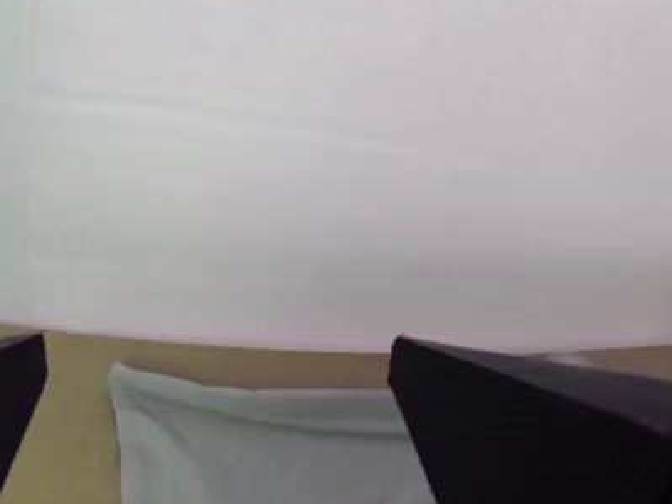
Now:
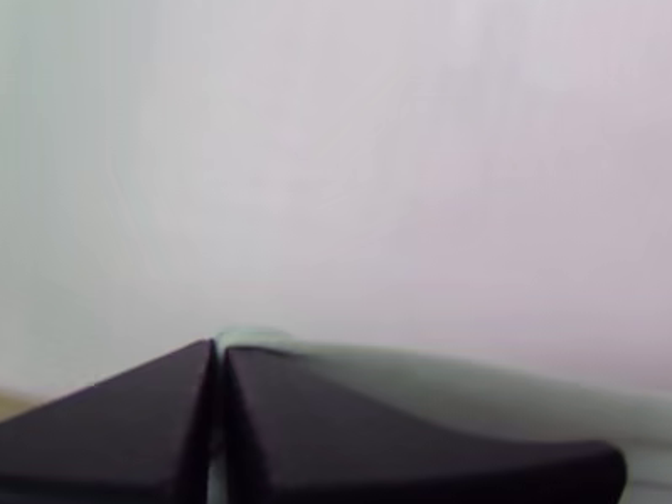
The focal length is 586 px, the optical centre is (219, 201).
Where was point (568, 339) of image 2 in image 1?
[523, 243]
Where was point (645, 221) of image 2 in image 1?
[610, 122]
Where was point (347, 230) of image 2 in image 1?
[276, 124]
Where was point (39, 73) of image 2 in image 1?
out of view
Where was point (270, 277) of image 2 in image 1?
[191, 178]
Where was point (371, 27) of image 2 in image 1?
out of view
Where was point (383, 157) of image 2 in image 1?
[315, 43]
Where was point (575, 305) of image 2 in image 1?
[531, 207]
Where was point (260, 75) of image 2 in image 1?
out of view
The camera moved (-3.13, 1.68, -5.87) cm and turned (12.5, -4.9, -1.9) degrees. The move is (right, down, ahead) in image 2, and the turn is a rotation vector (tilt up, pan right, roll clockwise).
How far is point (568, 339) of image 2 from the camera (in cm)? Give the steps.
In image 1: (523, 243)
Lens distortion: too large to triangulate
Depth: about 59.6 cm
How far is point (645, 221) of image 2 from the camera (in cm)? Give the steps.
In image 1: (610, 122)
Lens distortion: too large to triangulate
Depth: about 55.2 cm
